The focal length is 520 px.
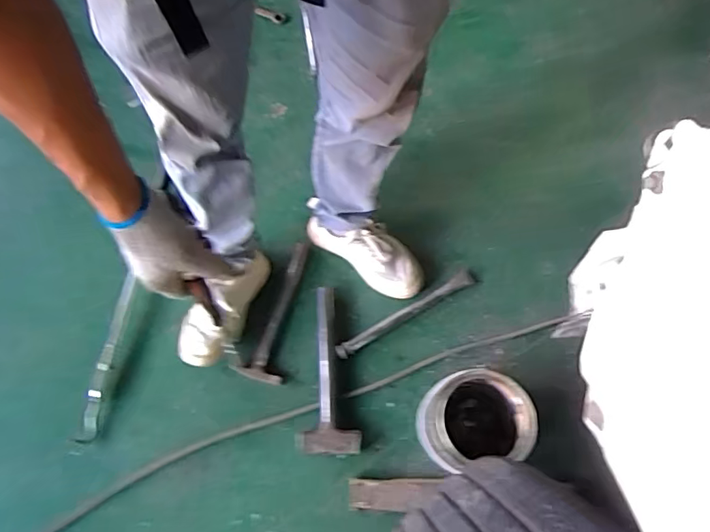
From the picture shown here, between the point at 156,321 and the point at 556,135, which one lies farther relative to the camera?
the point at 556,135

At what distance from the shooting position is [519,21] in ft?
4.632

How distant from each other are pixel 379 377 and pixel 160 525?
45.8 cm

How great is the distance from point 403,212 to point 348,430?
21.79 inches

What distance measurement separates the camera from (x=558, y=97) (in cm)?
135.6

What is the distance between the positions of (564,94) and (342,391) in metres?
0.964

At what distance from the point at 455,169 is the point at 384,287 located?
353mm

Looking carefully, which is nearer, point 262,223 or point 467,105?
point 262,223

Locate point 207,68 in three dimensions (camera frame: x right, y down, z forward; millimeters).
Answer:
(-183, -246, 651)

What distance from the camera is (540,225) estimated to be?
1.233 m

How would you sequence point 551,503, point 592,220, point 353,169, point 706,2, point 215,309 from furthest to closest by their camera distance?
point 706,2 → point 592,220 → point 353,169 → point 215,309 → point 551,503

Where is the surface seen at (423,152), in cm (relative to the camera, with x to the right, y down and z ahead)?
(15.6, -25.9, 119.2)

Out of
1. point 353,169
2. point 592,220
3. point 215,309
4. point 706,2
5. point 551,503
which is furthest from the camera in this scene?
point 706,2

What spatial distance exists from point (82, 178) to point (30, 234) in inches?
44.03

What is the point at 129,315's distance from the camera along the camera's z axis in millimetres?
1043

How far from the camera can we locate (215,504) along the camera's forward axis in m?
0.916

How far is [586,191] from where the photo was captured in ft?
4.252

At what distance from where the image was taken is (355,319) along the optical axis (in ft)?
3.431

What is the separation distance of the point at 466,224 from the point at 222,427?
25.65 inches

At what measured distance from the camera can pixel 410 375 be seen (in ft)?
3.330

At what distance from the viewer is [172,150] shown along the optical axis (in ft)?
2.347

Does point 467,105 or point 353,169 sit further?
point 467,105

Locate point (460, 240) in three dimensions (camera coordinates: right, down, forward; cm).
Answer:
(22.6, -5.4, 112.3)
